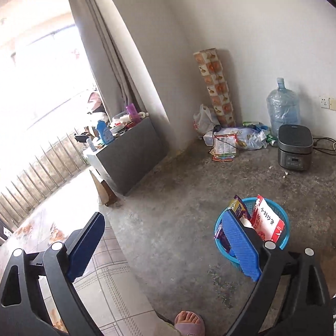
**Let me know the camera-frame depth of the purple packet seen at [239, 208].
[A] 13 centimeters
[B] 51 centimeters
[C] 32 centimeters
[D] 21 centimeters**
[B]

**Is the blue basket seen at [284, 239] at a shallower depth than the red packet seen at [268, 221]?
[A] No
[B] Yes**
[B]

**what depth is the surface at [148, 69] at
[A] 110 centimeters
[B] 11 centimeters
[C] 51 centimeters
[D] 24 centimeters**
[A]

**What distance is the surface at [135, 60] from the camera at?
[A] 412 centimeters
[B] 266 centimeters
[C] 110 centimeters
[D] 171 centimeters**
[C]

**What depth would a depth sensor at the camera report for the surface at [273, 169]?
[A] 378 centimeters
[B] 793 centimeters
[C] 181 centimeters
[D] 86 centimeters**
[D]

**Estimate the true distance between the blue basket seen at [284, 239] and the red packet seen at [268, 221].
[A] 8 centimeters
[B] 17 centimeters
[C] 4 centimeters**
[A]

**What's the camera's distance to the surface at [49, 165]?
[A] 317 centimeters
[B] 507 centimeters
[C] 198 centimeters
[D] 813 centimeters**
[C]

